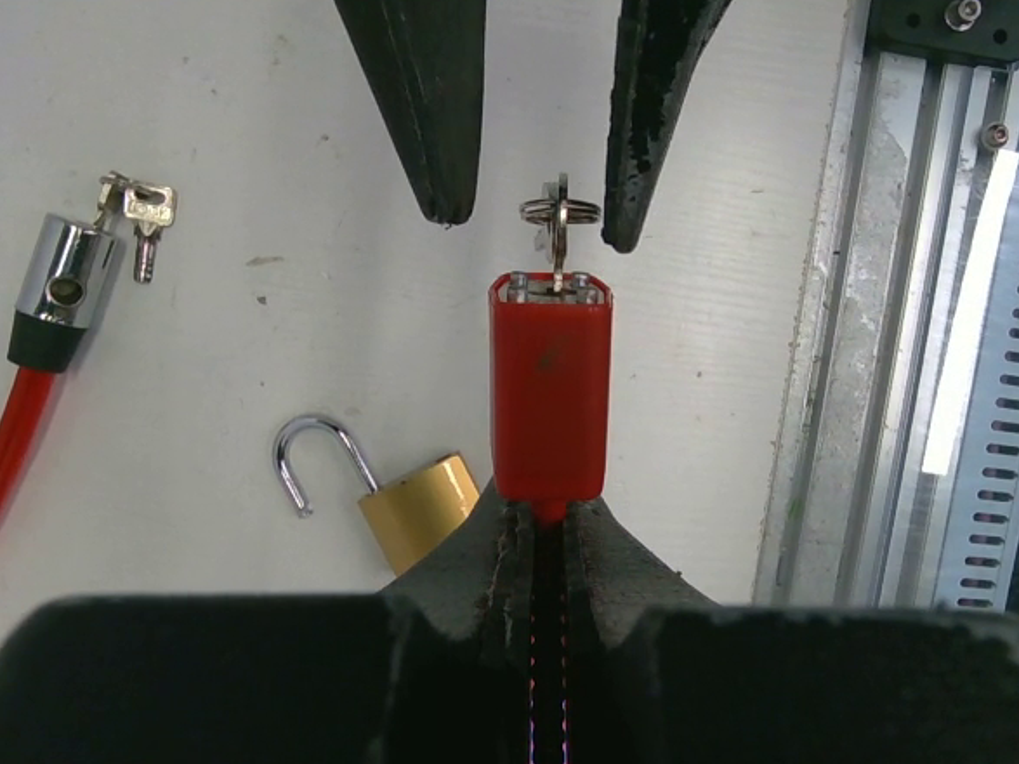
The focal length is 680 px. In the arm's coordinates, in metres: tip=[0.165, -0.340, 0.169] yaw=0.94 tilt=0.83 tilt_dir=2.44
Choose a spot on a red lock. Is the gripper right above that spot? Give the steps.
Red lock: at (551, 337)
Spot straight below the gripper: (527, 420)
Gap right in the picture ≈ -0.003 m
Gap up in the picture ≈ 0.029 m
Picture right, in the arm's axes = (cos(yaw), sin(yaw)) = (cos(0.94), sin(0.94)) = (0.590, 0.808)
Picture up, in the arm's axes = (-sin(yaw), cos(yaw)) = (-0.808, 0.590)
Move = gap right · picture right + gap up · picture up = -0.003 · (0.590, 0.808) + 0.029 · (-0.808, 0.590) = (-0.025, 0.015) m
Goal = tip + move = (0.165, -0.340) + (-0.025, 0.015) = (0.140, -0.325) m
Distance to move = √((-0.025)² + 0.015²) = 0.029 m
Lined up (within 0.02 m)? 0.029 ≥ 0.02, so no
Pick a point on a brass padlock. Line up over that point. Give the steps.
Brass padlock: at (412, 513)
Spot straight below the gripper: (527, 420)
Gap right in the picture ≈ -0.049 m
Gap up in the picture ≈ -0.038 m
Picture right, in the arm's axes = (cos(yaw), sin(yaw)) = (cos(0.94), sin(0.94)) = (0.590, 0.808)
Picture up, in the arm's axes = (-sin(yaw), cos(yaw)) = (-0.808, 0.590)
Move = gap right · picture right + gap up · picture up = -0.049 · (0.590, 0.808) + (-0.038) · (-0.808, 0.590) = (0.002, -0.062) m
Goal = tip + move = (0.165, -0.340) + (0.002, -0.062) = (0.167, -0.402) m
Distance to move = √(0.002² + (-0.062)²) = 0.062 m
Lined up to begin with (within 0.02 m)? 0.062 ≥ 0.02, so no
